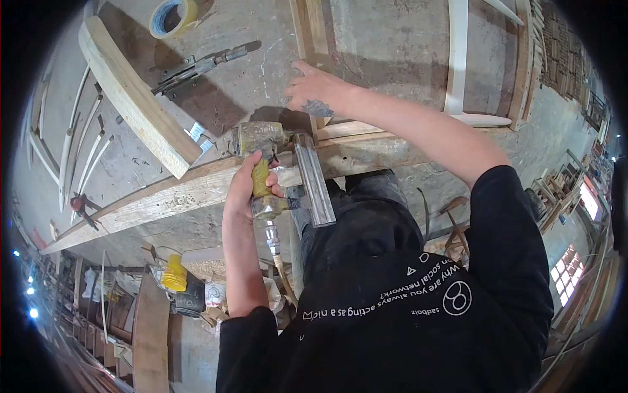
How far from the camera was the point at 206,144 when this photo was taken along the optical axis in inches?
15.91

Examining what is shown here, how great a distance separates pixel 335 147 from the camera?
1.399 feet

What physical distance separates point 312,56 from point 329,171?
264mm

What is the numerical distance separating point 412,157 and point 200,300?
2835 mm

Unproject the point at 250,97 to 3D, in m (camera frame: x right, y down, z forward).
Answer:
(-0.145, -0.227, 0.357)

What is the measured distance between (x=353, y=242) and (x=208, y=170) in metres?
0.366

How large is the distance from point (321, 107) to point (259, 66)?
0.170 meters

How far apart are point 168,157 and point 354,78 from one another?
0.406 meters

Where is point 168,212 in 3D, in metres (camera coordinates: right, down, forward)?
(-0.448, 0.019, 0.467)

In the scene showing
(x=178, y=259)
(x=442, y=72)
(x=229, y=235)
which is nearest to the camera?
(x=229, y=235)

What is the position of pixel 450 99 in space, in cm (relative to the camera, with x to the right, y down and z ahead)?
(33.9, -27.6, 38.4)

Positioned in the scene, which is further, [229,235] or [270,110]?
[270,110]

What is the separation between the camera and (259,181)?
1.131 feet

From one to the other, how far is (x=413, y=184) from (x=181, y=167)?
178.7 centimetres

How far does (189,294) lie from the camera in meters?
2.046

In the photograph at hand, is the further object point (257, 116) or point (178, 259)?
point (178, 259)

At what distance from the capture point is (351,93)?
0.260 metres

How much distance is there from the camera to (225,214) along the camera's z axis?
0.311 meters

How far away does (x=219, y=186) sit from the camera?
44.3cm

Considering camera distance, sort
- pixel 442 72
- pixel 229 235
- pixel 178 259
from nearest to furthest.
pixel 229 235, pixel 442 72, pixel 178 259

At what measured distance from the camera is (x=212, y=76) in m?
0.299

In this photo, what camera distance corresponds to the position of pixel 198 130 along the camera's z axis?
0.376m
